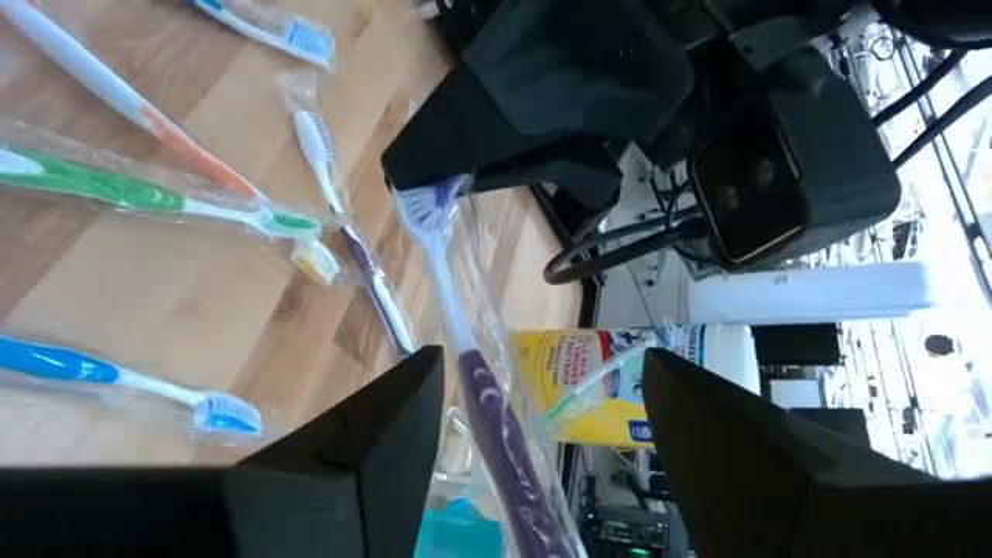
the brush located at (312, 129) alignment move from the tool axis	5 inches to the left; 1 inch up
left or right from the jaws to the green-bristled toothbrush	Left
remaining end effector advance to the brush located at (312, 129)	8 inches
